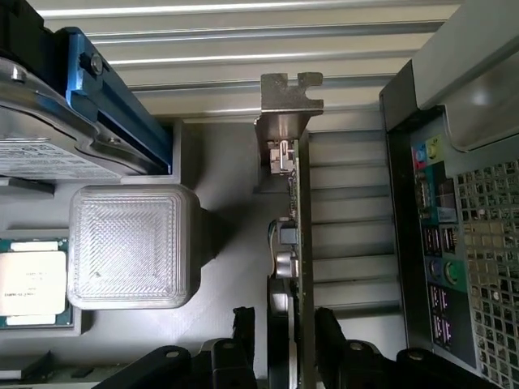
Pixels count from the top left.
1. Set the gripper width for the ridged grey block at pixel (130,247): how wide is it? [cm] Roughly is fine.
~3 cm.
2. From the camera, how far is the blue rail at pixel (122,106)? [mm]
~117 mm.
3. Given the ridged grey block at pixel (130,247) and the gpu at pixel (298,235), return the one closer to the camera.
The ridged grey block.
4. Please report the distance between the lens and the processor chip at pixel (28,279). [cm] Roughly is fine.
~19 cm.
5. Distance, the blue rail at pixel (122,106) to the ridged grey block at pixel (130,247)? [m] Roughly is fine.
~0.07 m.
